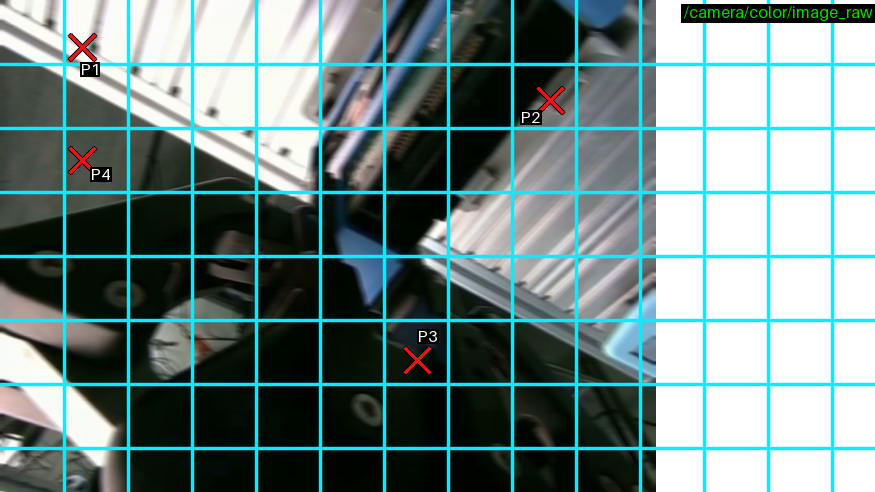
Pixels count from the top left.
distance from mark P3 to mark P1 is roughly 17.0 inches
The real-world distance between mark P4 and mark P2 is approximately 54.8 inches.
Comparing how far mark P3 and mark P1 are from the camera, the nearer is mark P3.
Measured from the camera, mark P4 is 51.8 inches away.
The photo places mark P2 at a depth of 13.9 inches.
